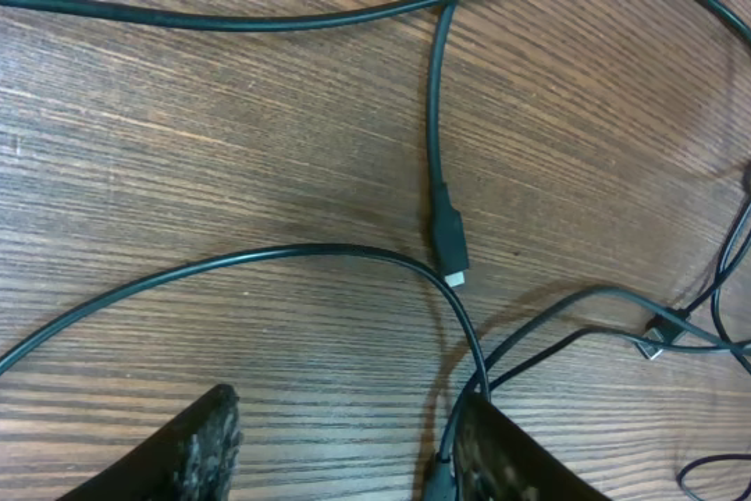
- Image up/down needed from the gripper axis for the plug located at [445, 221]: Up.
- fingertips to the plug located at [445, 221] along approach axis: 0.081 m.
